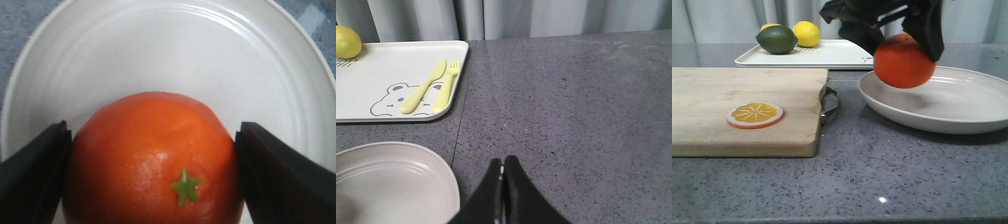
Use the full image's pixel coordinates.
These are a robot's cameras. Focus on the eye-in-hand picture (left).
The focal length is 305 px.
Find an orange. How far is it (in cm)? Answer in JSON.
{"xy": [153, 164], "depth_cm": 8.8}
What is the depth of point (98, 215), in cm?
8.9
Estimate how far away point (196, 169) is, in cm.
9.0
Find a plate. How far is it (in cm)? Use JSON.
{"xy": [203, 42], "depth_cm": 22.0}
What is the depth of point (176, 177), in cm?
8.7
